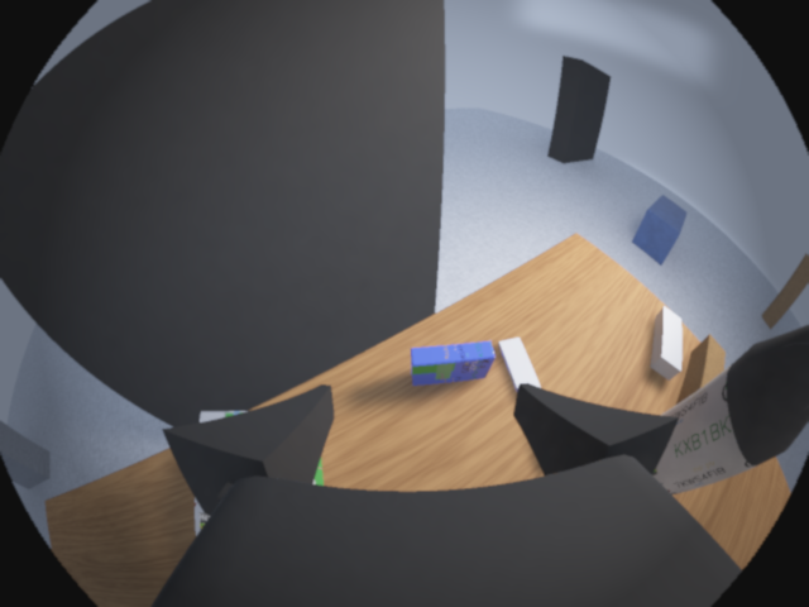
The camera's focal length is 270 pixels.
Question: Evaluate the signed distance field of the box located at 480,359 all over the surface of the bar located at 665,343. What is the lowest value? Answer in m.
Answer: 0.17

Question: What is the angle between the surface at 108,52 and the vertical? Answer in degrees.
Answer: 0

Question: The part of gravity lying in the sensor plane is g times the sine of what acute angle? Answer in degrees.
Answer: 41

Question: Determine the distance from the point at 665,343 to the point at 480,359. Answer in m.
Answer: 0.20

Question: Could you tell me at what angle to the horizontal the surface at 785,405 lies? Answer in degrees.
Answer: 67

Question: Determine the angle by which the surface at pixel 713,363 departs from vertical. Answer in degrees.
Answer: 89

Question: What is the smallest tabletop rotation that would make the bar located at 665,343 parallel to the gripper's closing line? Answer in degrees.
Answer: 49

